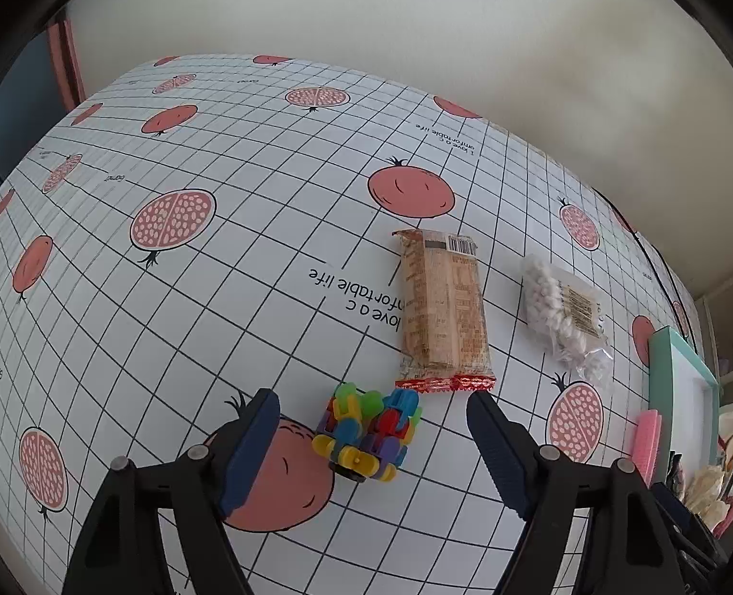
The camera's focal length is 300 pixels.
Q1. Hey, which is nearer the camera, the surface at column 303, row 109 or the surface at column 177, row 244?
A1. the surface at column 177, row 244

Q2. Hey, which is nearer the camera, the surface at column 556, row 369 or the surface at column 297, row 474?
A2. the surface at column 297, row 474

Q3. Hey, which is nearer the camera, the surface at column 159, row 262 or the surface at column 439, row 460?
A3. the surface at column 439, row 460

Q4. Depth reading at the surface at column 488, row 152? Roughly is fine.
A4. 277 millimetres

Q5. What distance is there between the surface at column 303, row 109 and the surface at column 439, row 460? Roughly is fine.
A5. 327 millimetres

